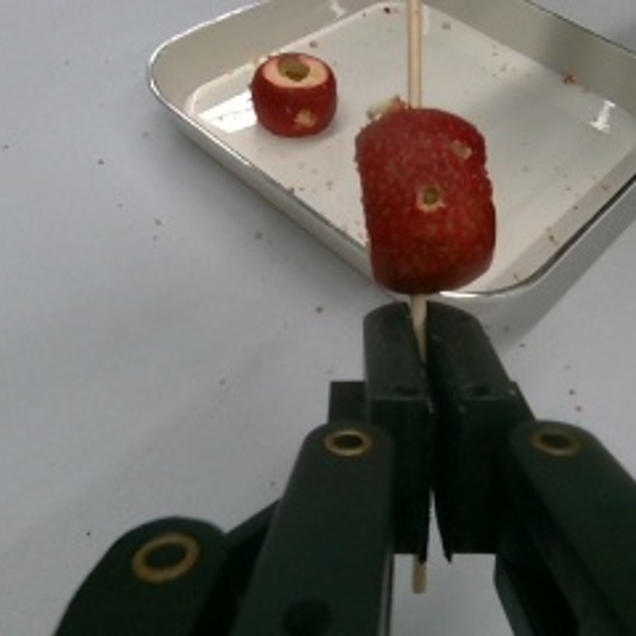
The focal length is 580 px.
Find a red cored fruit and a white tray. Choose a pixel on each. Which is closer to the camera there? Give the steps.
Red cored fruit: pixel (295, 78), depth ≈ 19.6 cm
White tray: pixel (579, 112), depth ≈ 22.0 cm
Depths: 19.6 < 22.0
Answer: red cored fruit
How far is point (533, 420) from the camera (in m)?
0.071
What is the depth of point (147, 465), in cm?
13.2
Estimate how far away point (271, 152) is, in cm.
19.2
